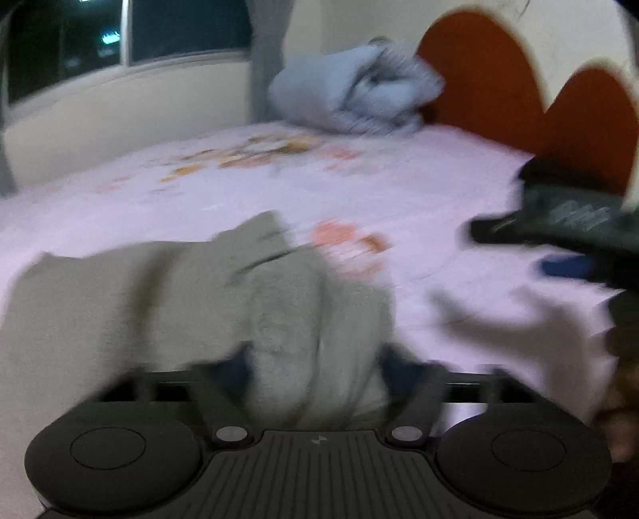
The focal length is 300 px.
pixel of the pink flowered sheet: (360, 180)
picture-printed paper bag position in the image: not in frame
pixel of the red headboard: (479, 72)
